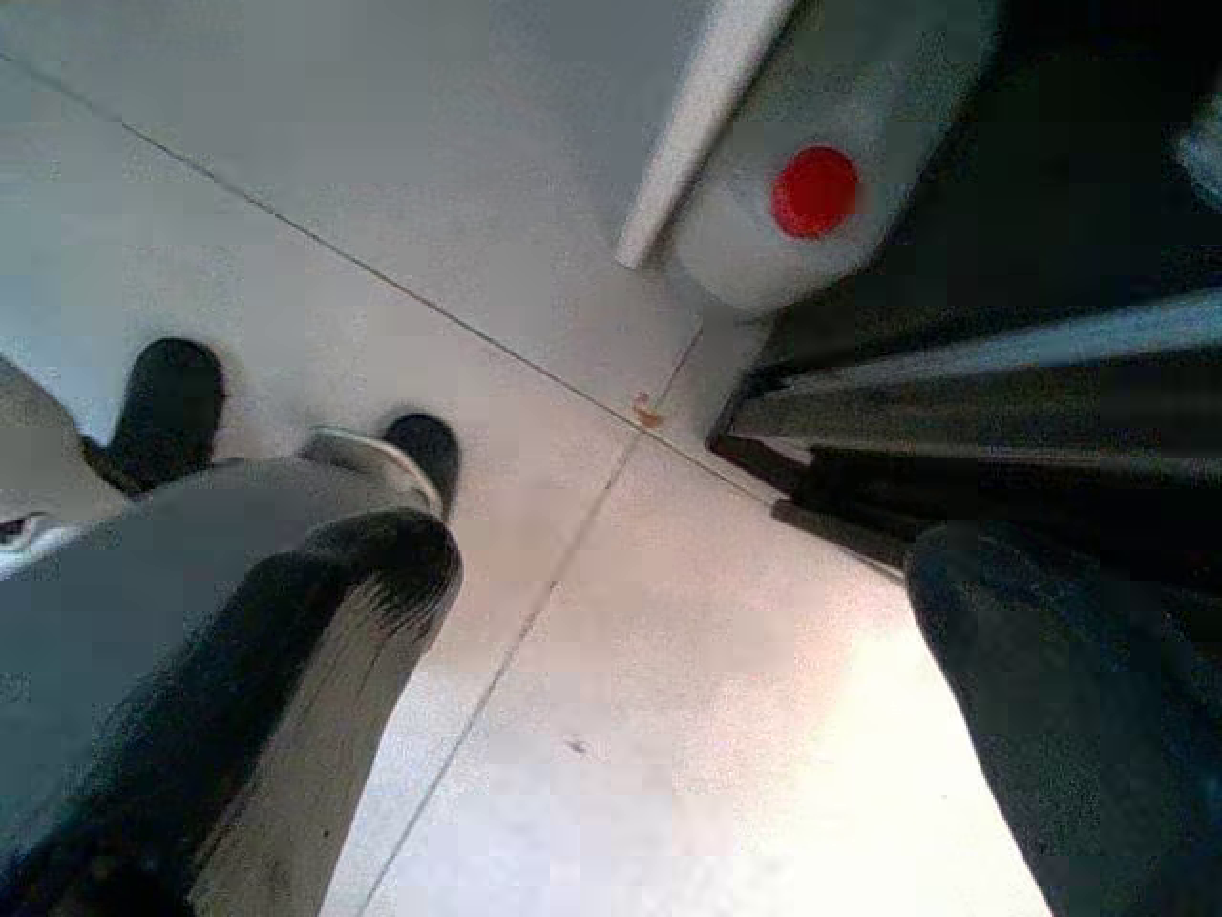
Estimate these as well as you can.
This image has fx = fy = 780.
Query: How far should the jaws open to grab the red cap seen at [816, 186]? Reply in plain English.
Result: Something like 1.8 inches.
Query: Depth of the red cap seen at [816, 186] from the viewer? Reply in plain English.
Result: It's 16.0 inches away.
